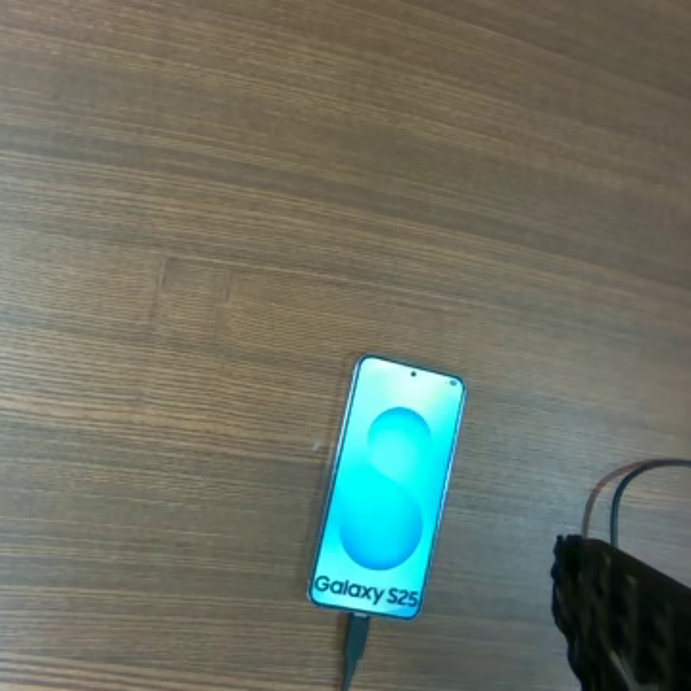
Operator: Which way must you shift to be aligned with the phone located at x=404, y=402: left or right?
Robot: right
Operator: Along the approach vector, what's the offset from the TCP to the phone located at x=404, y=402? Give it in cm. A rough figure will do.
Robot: 25 cm
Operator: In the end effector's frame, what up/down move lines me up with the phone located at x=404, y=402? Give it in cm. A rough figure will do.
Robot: 12 cm down
